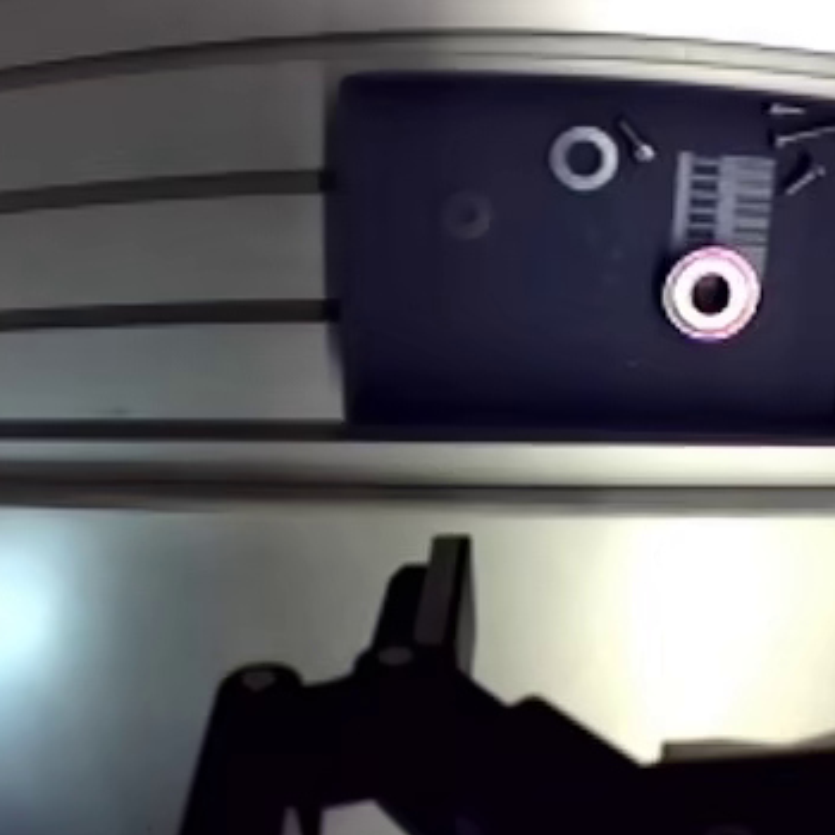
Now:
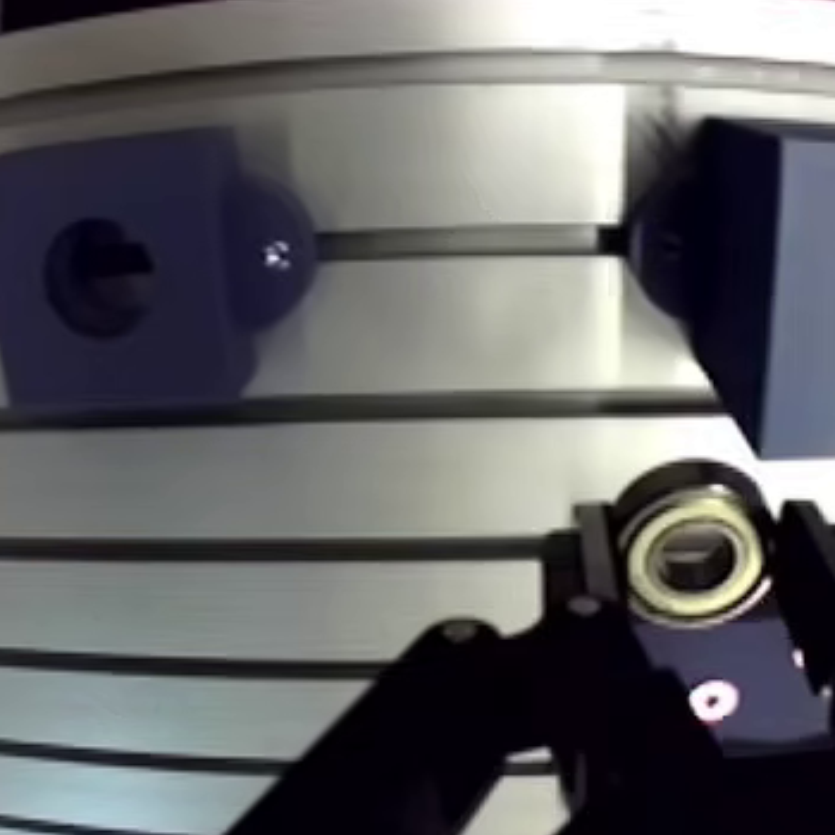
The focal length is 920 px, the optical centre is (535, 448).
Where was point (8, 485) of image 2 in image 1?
out of view
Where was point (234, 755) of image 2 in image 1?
[32, 304]
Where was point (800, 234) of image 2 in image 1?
out of view
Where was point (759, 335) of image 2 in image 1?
out of view
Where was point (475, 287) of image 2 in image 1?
out of view
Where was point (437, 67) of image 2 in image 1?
out of view
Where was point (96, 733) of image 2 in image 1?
out of view
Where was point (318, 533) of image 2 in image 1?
[114, 45]
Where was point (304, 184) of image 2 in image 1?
out of view
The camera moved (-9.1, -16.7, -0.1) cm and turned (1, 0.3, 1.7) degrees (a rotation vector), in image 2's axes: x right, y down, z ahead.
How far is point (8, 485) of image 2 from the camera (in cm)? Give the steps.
Same point in image 1: out of view, so can't triangulate
Depth by eye ≈ 27.9 cm
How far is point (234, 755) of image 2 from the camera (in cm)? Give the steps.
Same point in image 1: (32, 304)
Lens distortion: too large to triangulate
Depth by eye ≈ 33.2 cm
